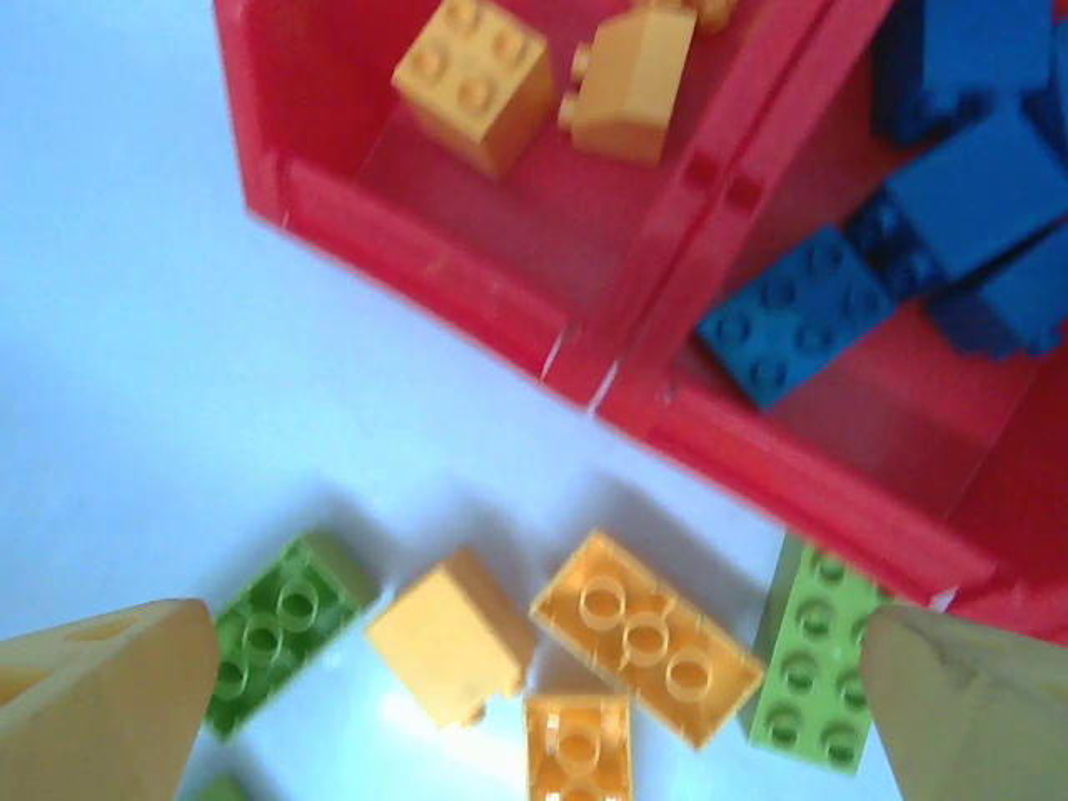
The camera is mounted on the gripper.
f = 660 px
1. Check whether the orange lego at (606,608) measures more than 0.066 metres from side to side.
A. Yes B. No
B
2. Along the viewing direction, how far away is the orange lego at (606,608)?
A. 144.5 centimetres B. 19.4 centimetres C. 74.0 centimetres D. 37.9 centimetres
B
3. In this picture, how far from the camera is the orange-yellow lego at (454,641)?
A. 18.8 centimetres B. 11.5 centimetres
A
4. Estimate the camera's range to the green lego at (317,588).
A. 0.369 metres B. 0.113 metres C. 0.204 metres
C
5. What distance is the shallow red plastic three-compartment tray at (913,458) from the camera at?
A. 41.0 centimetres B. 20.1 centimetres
B
